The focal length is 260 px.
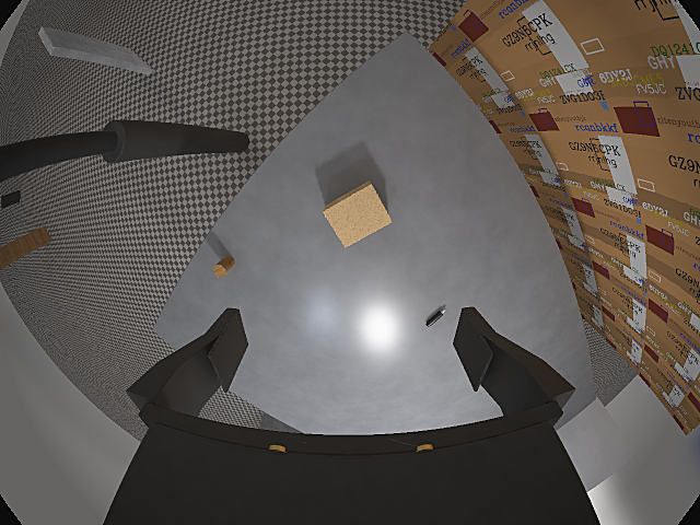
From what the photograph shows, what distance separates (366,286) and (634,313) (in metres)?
0.981

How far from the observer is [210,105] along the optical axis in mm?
884

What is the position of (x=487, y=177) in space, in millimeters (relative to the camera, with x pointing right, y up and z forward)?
(229, 141, 379)

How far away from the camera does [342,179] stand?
38.6 centimetres

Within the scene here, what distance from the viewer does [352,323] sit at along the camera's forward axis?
0.489 meters

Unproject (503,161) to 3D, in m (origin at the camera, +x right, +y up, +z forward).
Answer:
(0.260, 0.171, 0.366)

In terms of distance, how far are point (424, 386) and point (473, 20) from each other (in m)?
0.887

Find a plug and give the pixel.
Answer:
(435, 317)

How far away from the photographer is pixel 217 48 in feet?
2.538

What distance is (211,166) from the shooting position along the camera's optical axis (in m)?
0.995

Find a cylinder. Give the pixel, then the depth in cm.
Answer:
(223, 266), 39.9 cm

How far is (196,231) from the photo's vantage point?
1111 millimetres

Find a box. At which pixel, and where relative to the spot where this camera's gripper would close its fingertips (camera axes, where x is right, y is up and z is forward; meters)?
[357, 214], offset (0.010, 0.096, 0.253)

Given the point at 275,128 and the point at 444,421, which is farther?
the point at 275,128

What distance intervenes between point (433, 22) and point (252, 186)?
1096mm

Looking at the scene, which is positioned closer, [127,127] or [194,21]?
[127,127]

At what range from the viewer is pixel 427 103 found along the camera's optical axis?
33.6cm

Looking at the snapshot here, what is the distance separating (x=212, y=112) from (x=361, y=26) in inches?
28.68

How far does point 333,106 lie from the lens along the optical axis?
341 mm

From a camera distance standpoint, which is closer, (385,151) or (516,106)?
(385,151)
